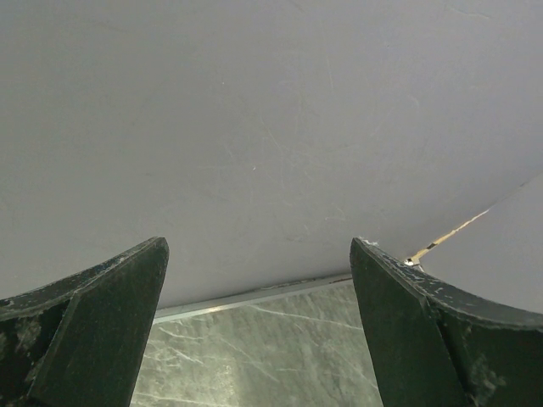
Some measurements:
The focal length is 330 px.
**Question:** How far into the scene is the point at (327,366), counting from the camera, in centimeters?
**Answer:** 46.5 centimeters

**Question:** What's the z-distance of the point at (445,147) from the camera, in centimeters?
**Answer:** 32.2 centimeters

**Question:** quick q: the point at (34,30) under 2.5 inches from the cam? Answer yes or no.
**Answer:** no

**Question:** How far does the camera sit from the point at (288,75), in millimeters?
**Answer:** 190 millimeters

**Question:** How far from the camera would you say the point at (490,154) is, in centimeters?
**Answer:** 37.2 centimeters

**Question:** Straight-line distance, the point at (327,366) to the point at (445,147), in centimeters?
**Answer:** 33.0 centimeters

